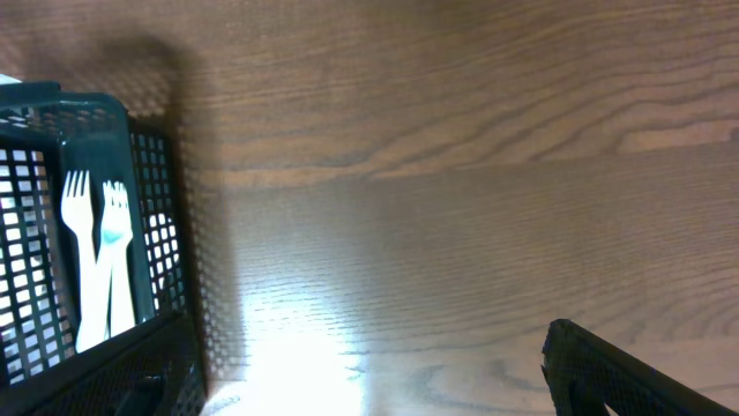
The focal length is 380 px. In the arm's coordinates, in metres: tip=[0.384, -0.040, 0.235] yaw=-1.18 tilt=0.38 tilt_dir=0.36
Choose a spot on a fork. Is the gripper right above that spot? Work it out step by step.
Fork: at (77, 218)
Where the gripper would land: (364, 232)
Error right in the picture ≈ -0.254 m
Error up in the picture ≈ 0.012 m
Picture right, in the arm's axes = (cos(yaw), sin(yaw)) = (cos(-1.18), sin(-1.18)) = (0.381, -0.925)
Picture up, in the arm's axes = (-sin(yaw), cos(yaw)) = (0.925, 0.381)
Move = error right × picture right + error up × picture up = -0.254 × (0.381, -0.925) + 0.012 × (0.925, 0.381) = (-0.086, 0.240) m
Goal = tip + move = (0.384, -0.040) + (-0.086, 0.240) = (0.298, 0.200) m
Length of the move = √((-0.086)² + 0.240²) = 0.255 m
Lined up (within 0.02 m)? 0.255 ≥ 0.02, so no
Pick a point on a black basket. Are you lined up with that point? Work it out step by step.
Black basket: at (67, 132)
Where the gripper would land: (364, 232)
Error right in the picture ≈ -0.251 m
Error up in the picture ≈ 0.086 m
Picture right, in the arm's axes = (cos(yaw), sin(yaw)) = (cos(-1.18), sin(-1.18)) = (0.381, -0.925)
Picture up, in the arm's axes = (-sin(yaw), cos(yaw)) = (0.925, 0.381)
Move = error right × picture right + error up × picture up = -0.251 × (0.381, -0.925) + 0.086 × (0.925, 0.381) = (-0.016, 0.265) m
Goal = tip + move = (0.384, -0.040) + (-0.016, 0.265) = (0.368, 0.225) m
Length of the move = √((-0.016)² + 0.265²) = 0.265 m
Lined up (within 0.02 m)? 0.265 ≥ 0.02, so no
